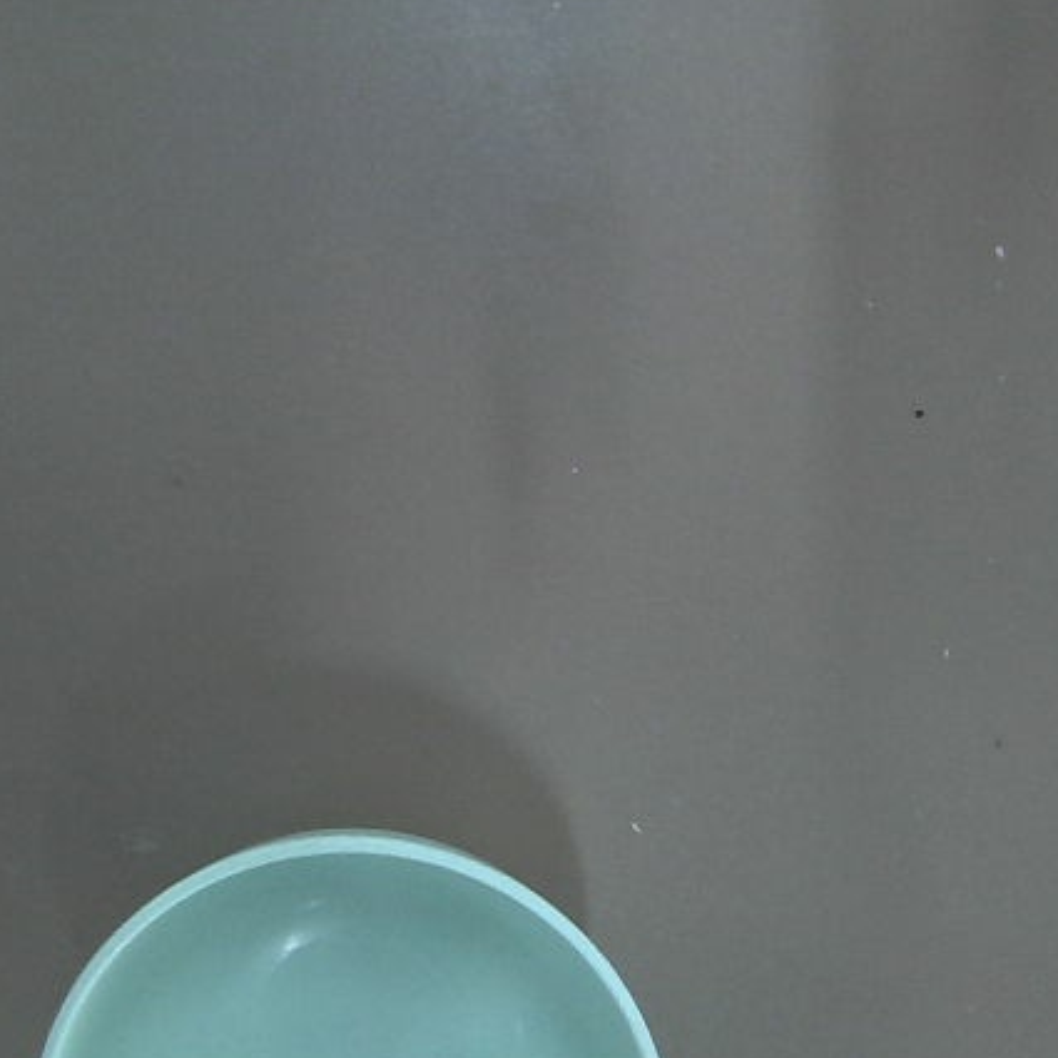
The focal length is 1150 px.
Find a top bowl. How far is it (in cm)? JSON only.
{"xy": [334, 999], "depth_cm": 29.1}
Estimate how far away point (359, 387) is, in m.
0.284
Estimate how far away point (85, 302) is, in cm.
28.3
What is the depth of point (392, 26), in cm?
27.8
